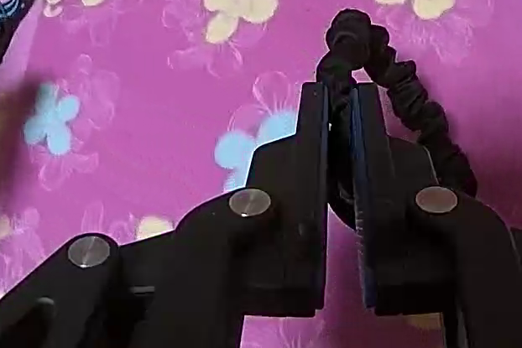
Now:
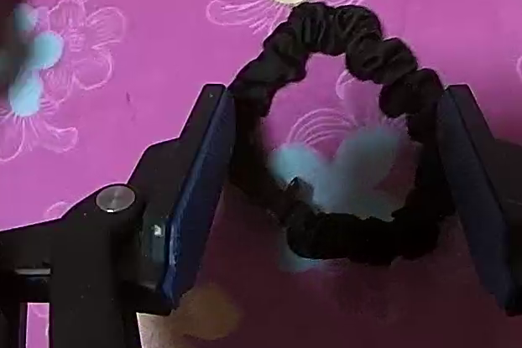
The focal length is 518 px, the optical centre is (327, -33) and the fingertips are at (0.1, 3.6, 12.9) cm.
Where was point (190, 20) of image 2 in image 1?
[157, 68]
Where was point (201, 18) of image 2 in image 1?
[164, 65]
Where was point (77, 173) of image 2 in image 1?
[101, 183]
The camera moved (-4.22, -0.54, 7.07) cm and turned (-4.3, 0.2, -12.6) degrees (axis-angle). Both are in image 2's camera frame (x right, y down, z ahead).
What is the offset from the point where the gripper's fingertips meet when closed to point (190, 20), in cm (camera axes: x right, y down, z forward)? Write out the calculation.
In image 1: (157, 68)
Lens distortion: too large to triangulate
Depth by eye ≈ 15.7 cm
Right of the camera = (x - centre x) × depth / focal length = (190 - 327) × 15.7 / 518 = -4.2 cm
Down from the camera = (y - centre y) × depth / focal length = (20 - (-33)) × 15.7 / 518 = 1.6 cm
From the fingertips = (right, down, depth) - fingertips = (-4.2, 1.6, 15.7) - (0.1, 3.6, 12.9) = (-4.3, -2.0, 2.8) cm
Is that point where the fingertips would close? no
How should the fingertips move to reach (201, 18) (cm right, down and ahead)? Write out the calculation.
In image 1: (164, 65)
Lens distortion: too large to triangulate
Depth by eye ≈ 15.6 cm
Right of the camera = (x - centre x) × depth / focal length = (201 - 327) × 15.6 / 518 = -3.8 cm
Down from the camera = (y - centre y) × depth / focal length = (18 - (-33)) × 15.6 / 518 = 1.5 cm
From the fingertips = (right, down, depth) - fingertips = (-3.8, 1.5, 15.6) - (0.1, 3.6, 12.9) = (-3.9, -2.1, 2.7) cm
Is that point where the fingertips would close? no
